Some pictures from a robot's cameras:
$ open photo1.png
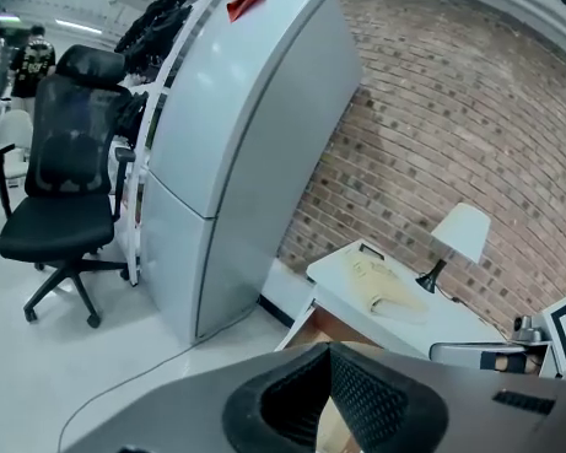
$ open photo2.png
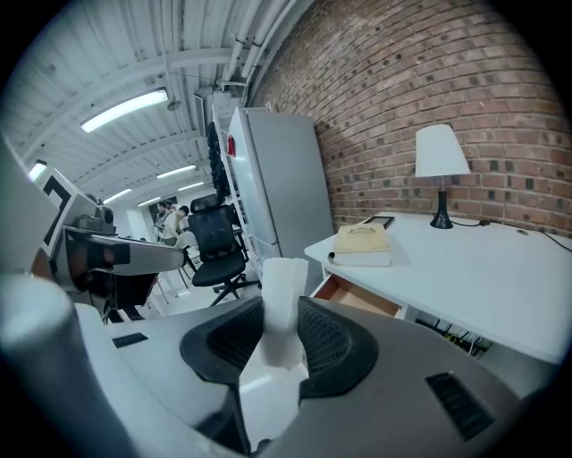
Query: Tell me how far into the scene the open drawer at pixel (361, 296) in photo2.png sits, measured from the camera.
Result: It's about 453 mm away.
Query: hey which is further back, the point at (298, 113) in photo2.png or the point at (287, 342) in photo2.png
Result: Probably the point at (298, 113) in photo2.png.
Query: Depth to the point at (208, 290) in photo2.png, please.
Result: The depth is 1611 mm.
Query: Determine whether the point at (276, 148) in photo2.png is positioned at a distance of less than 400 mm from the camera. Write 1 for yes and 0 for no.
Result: 0
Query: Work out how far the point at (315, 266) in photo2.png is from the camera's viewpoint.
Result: 1038 mm from the camera.
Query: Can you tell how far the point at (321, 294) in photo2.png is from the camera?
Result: I'd say 507 mm.
